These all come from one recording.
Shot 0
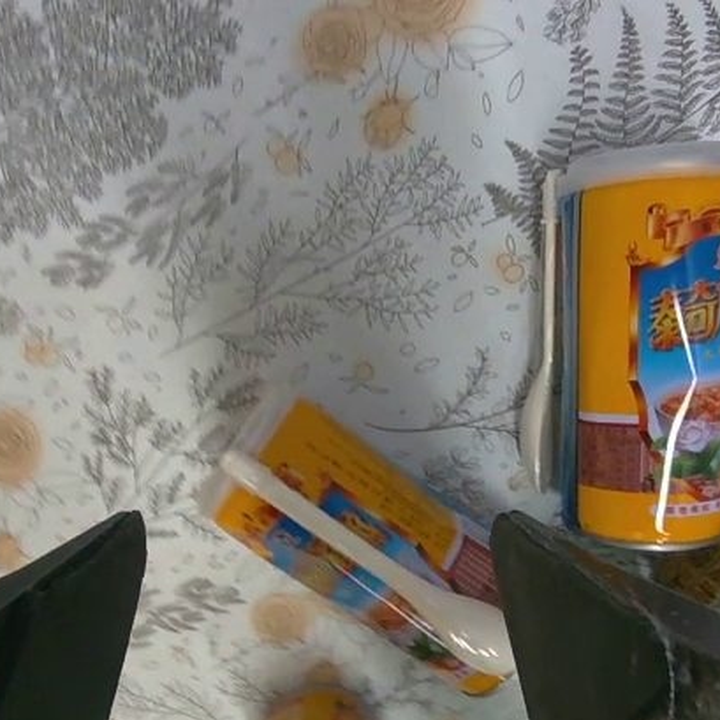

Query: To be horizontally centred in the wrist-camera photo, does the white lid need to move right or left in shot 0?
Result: left
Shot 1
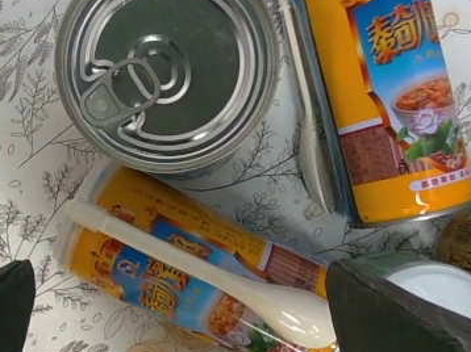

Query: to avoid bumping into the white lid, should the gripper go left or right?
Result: left
